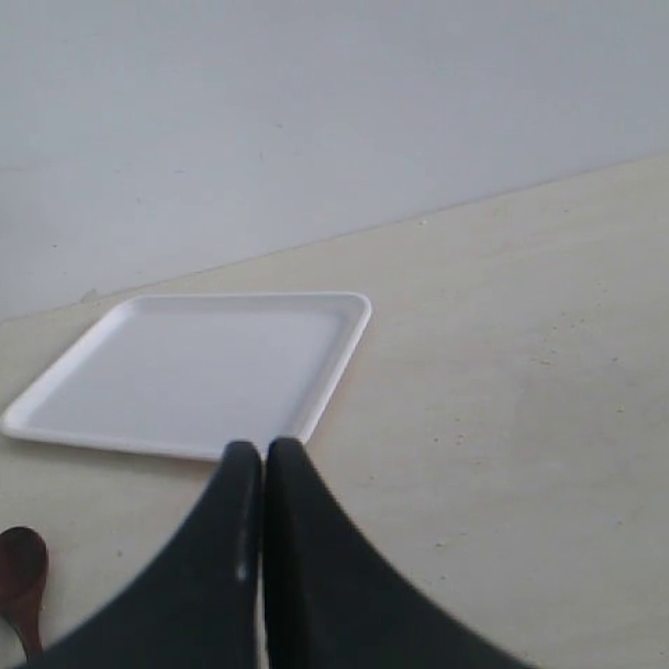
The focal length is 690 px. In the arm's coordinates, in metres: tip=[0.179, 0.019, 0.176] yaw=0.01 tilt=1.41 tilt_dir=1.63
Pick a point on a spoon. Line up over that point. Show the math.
Spoon: at (13, 563)
Spot straight below the gripper: below the picture
Offset right in the picture: about -0.200 m
Offset up in the picture: about 0.178 m
Picture right, in the arm's axes = (cos(yaw), sin(yaw)) = (cos(0.01), sin(0.01)) = (1.000, 0.010)
Picture up, in the arm's axes = (-sin(yaw), cos(yaw)) = (-0.010, 1.000)
Move = offset right * picture right + offset up * picture up = -0.200 * (1.000, 0.010) + 0.178 * (-0.010, 1.000) = (-0.202, 0.176) m
New position = tip + move = (0.179, 0.019) + (-0.202, 0.176) = (-0.023, 0.195) m
Length of the move = sqrt((-0.202)^2 + 0.176^2) = 0.268 m
Lined up before moving (within 0.02 m)? 0.268 >= 0.02, so no
